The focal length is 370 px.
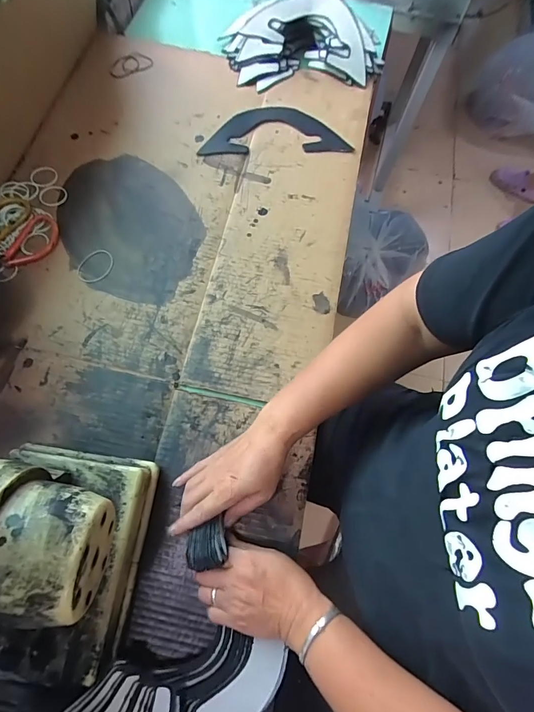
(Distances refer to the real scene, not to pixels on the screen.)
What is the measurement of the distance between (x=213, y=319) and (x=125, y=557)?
32.1 centimetres

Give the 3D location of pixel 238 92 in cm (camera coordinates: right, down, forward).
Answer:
(-5.9, -51.3, 74.2)

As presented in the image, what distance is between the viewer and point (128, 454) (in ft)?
1.482

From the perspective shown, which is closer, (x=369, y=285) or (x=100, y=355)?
(x=100, y=355)

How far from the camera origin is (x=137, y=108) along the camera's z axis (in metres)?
0.699

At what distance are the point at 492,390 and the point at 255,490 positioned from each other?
0.785ft

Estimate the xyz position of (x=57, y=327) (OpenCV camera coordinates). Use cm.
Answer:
(-29.9, -4.0, 51.0)

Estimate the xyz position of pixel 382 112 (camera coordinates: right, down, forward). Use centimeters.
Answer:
(52.3, -110.7, 176.1)

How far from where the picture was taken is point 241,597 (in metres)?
0.348

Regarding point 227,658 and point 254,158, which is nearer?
point 227,658

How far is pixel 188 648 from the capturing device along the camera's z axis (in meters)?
0.379

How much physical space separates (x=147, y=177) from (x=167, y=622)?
64.9 centimetres

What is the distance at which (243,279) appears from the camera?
22.15 inches

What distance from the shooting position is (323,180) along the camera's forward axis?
2.131ft

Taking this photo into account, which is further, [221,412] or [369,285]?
[369,285]

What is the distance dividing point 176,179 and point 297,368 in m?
0.398

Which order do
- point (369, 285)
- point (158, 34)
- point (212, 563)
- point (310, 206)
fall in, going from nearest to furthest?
point (212, 563)
point (310, 206)
point (158, 34)
point (369, 285)

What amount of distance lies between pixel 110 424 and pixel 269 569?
0.264 metres

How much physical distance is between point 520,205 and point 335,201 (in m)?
1.528

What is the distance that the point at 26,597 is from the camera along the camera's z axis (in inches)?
9.05

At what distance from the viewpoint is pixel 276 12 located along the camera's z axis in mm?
716

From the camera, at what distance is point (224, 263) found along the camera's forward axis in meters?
0.574

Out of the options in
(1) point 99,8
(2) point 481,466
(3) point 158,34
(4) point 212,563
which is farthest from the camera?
(3) point 158,34
